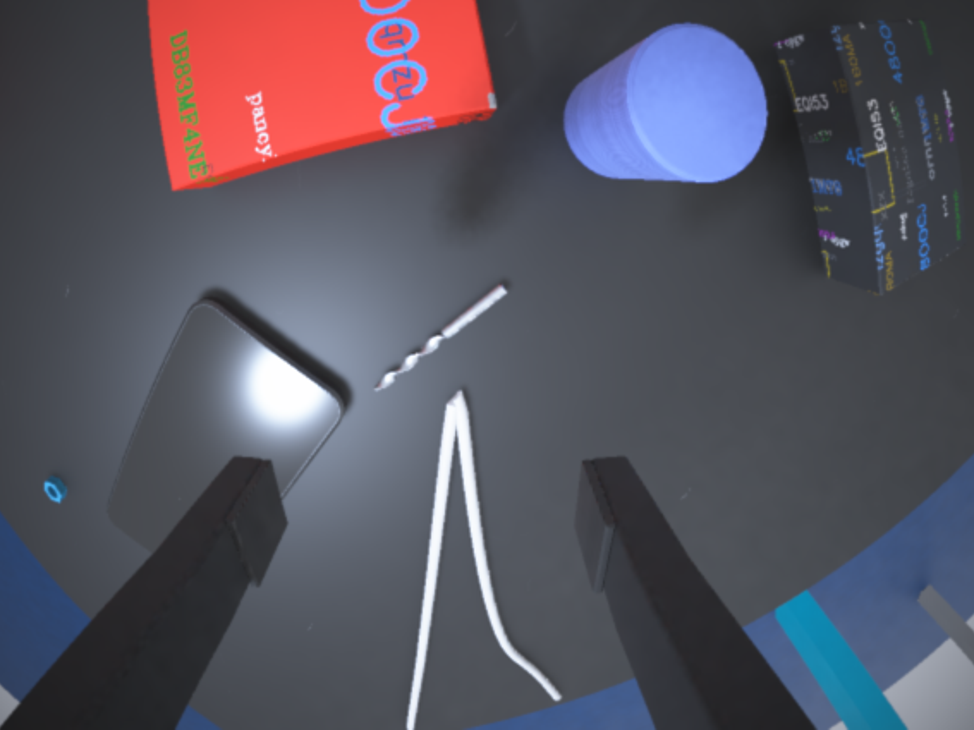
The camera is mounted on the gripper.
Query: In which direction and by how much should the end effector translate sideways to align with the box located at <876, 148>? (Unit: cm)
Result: 16.3 centimetres right
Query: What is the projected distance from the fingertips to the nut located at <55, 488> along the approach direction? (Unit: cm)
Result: 7.8 centimetres
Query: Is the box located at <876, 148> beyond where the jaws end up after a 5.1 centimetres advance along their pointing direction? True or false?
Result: true
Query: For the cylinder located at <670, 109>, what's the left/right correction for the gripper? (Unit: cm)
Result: 5.6 centimetres right
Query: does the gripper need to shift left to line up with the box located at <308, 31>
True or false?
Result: true
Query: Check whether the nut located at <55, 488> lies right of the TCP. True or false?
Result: false
